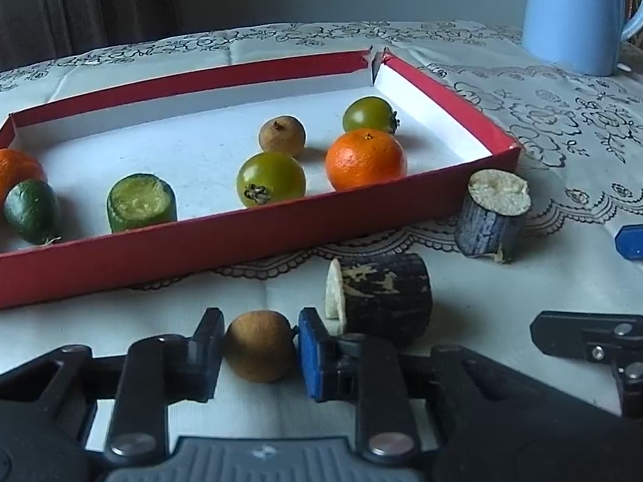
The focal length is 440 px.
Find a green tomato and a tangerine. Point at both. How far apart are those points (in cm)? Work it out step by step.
Green tomato: at (270, 177), depth: about 21.2 cm
Tangerine: at (365, 156), depth: about 21.8 cm
Offset in the image plane: about 5.0 cm
Depth offset = 21.8 - 21.2 = 0.6 cm
Straight-line distance = sqrt(offset in the image plane^2 + depth offset^2) = sqrt(5.0^2 + 0.6^2) = 5.0 cm
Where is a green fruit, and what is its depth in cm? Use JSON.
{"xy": [32, 206], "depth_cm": 20.8}
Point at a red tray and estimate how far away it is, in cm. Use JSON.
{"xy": [90, 140], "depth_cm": 31.7}
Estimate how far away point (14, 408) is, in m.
0.06
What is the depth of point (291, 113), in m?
0.33
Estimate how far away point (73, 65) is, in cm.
52.0
